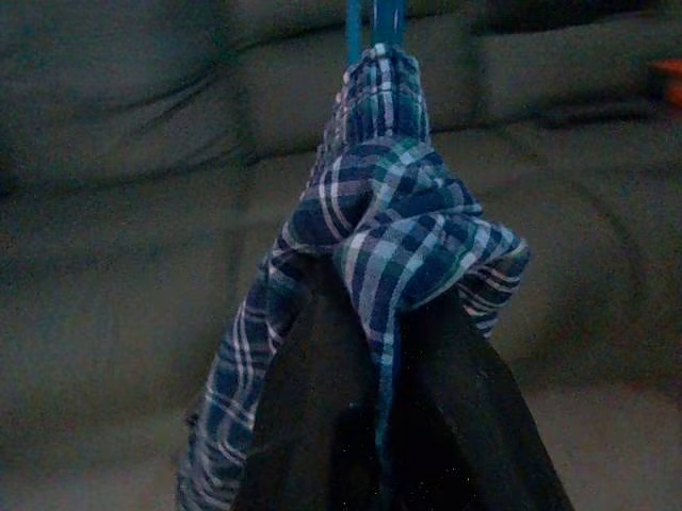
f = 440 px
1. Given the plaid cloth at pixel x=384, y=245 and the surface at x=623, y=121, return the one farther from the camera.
surface at x=623, y=121
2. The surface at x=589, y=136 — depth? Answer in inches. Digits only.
31.9
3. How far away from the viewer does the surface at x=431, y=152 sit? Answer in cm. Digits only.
9.0
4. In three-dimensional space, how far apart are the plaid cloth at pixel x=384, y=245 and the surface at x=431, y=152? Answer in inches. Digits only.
1.4
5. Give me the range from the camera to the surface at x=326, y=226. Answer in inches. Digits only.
3.3
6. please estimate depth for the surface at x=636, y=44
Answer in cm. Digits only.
88.1
